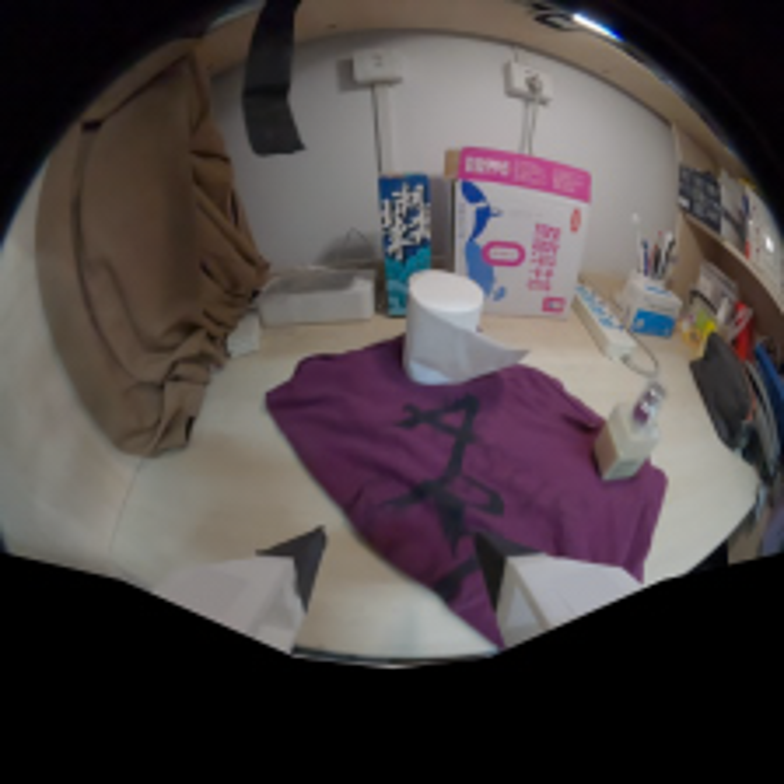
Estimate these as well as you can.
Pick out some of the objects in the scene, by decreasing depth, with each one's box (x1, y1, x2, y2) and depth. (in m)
1. white storage box: [259, 270, 374, 326]; 0.460 m
2. white power strip: [574, 284, 637, 360]; 0.410 m
3. pink and white box: [448, 147, 592, 318]; 0.362 m
4. blue carton: [378, 175, 430, 315]; 0.356 m
5. white paper towel roll: [402, 270, 525, 385]; 0.308 m
6. purple shirt: [266, 340, 665, 648]; 0.270 m
7. pump bottle: [595, 382, 665, 480]; 0.212 m
8. white storage box: [497, 556, 640, 648]; 0.065 m

